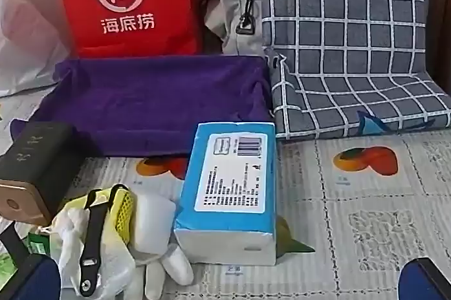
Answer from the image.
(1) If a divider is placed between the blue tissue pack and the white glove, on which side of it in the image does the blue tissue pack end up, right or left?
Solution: Right.
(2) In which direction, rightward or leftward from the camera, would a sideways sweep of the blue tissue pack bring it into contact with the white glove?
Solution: Leftward.
